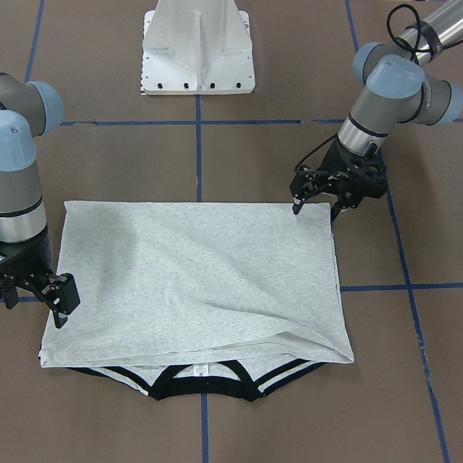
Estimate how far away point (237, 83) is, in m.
1.033
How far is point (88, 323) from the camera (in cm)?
79.1
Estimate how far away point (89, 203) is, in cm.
87.5
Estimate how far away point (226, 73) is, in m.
1.045
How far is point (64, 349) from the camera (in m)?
0.757
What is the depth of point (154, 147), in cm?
96.7
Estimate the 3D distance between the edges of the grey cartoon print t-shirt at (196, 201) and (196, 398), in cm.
37.1
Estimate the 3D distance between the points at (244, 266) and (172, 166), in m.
0.275
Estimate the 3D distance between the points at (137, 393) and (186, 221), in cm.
33.0
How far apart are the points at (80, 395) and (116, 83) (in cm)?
68.0
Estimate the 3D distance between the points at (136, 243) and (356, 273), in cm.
43.2
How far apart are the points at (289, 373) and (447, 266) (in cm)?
38.9
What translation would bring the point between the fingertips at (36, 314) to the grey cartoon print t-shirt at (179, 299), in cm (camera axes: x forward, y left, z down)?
10.9, -21.2, -0.6
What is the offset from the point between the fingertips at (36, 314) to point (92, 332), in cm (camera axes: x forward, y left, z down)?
8.1, -6.3, 4.7
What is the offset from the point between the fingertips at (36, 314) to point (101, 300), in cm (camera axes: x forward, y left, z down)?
10.9, -6.9, -0.5
